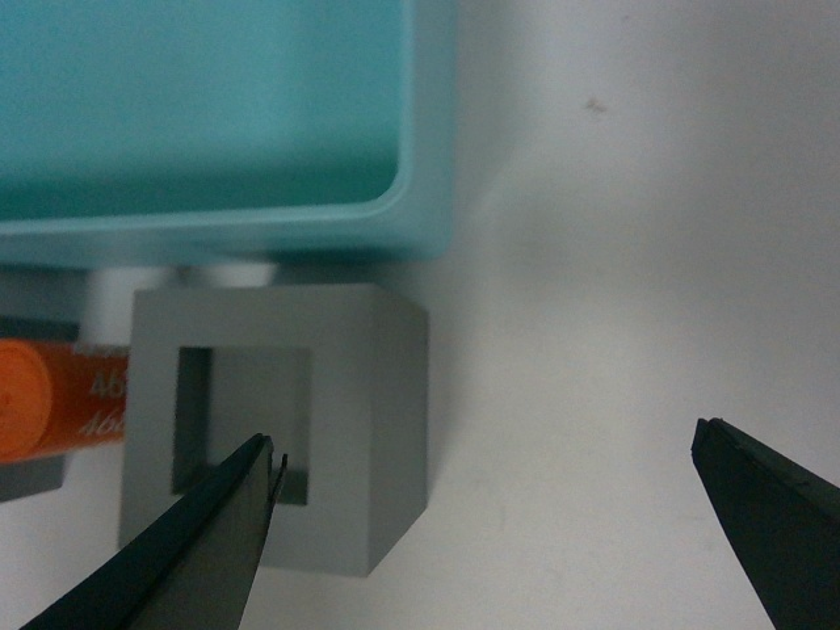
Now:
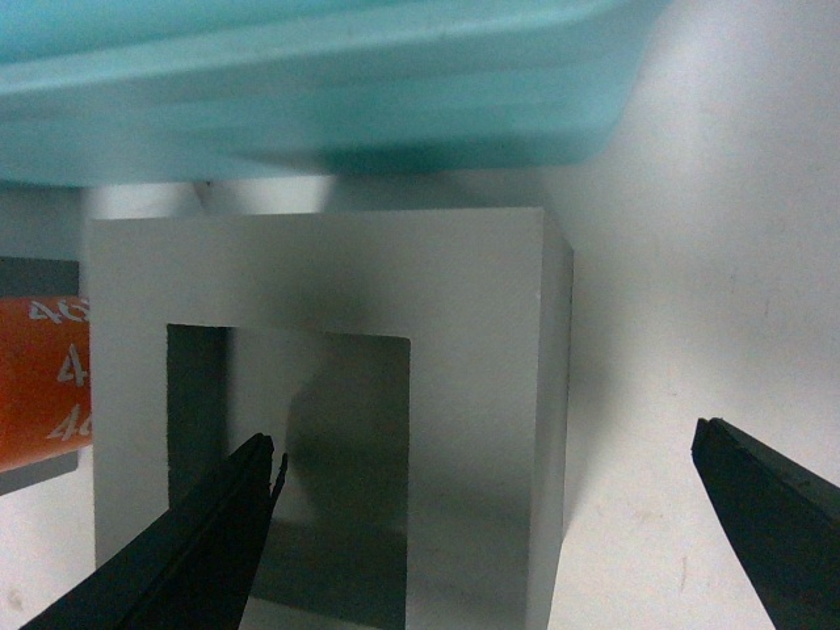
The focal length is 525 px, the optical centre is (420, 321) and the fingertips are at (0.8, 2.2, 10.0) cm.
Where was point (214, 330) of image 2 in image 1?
[204, 349]
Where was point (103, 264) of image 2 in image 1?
[140, 314]
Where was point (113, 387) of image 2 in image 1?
[142, 384]
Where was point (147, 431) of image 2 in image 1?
[163, 410]
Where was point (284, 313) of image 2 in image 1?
[245, 338]
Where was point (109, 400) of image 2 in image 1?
[139, 393]
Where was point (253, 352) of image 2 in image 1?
[225, 361]
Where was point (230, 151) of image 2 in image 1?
[209, 251]
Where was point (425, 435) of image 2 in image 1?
[320, 408]
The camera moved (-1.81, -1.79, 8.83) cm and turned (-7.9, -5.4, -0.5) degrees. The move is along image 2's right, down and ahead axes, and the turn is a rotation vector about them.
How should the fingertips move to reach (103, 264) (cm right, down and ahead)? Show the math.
Same point in image 1: (140, 314)
Lens distortion: small
With the camera's turn undone = (140, 314) rotated by (7.9, 5.4, 0.5) degrees = (198, 241)
Disparity in x = 198 - 103 = 95 px
Pixels from centre = 198 - 420 = -222 px
Depth = (focal length * move right - pixels from centre * move ahead) / disparity = (525 * (-1.81) - (-222) * 8.83) / 95 = (-950.25 - (-1960.26)) / 95 = 1010.01 / 95 = 10.6 cm
Right of the camera = (x - centre x) * depth / focal length = (103 - 420) * 10.6 / 525 = -6.4 cm
Down from the camera = (y - centre y) * depth / focal length = (264 - 321) * 10.6 / 525 = -1.2 cm
Offset = (right, down, depth) - fingertips = (-6.4, -1.2, 10.6) - (0.8, 2.2, 10.0) = (-7.2, -3.4, 0.6) cm
Between the fingers? no
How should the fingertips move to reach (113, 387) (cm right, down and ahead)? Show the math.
Same point in image 1: (142, 384)
Lens distortion: small
With the camera's turn undone = (142, 384) rotated by (7.9, 5.4, 0.5) degrees = (204, 308)
Disparity in x = 204 - 113 = 91 px
Pixels from centre = 204 - 420 = -216 px
Depth = (focal length * move right - pixels from centre * move ahead) / disparity = (525 * (-1.81) - (-216) * 8.83) / 91 = (-950.25 - (-1907.28)) / 91 = 957.03 / 91 = 10.5 cm
Right of the camera = (x - centre x) * depth / focal length = (113 - 420) * 10.5 / 525 = -6.1 cm
Down from the camera = (y - centre y) * depth / focal length = (387 - 321) * 10.5 / 525 = 1.3 cm
Offset = (right, down, depth) - fingertips = (-6.1, 1.3, 10.5) - (0.8, 2.2, 10.0) = (-6.9, -0.9, 0.5) cm
Between the fingers? no
